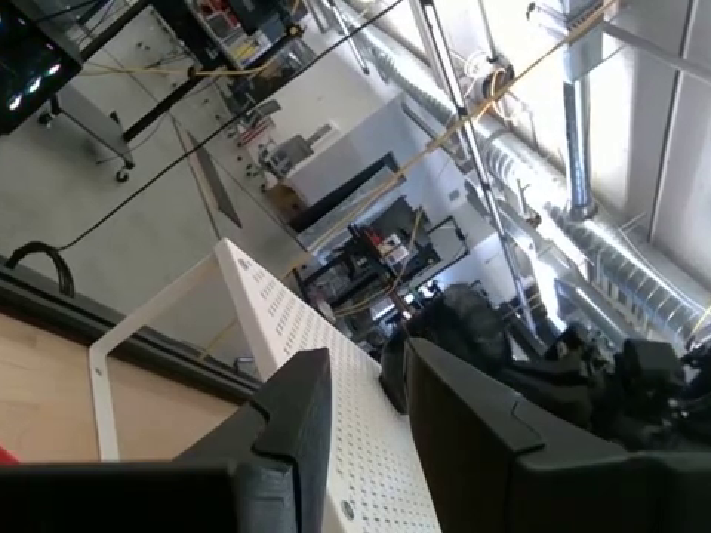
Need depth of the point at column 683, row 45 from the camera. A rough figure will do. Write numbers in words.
two hundred twenty-six centimetres
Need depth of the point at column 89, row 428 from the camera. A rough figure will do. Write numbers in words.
thirty centimetres
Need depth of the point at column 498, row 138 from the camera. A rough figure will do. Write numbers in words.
three hundred seventy-eight centimetres
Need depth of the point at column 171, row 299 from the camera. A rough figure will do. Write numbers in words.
thirty-four centimetres
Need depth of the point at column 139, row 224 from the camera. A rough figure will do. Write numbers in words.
two hundred forty-seven centimetres
